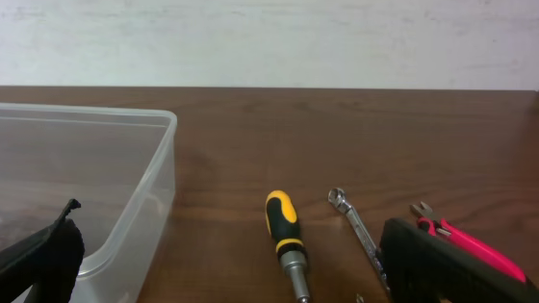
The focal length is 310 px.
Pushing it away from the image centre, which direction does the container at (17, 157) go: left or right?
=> Left.
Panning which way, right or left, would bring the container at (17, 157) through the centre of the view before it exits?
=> Left.
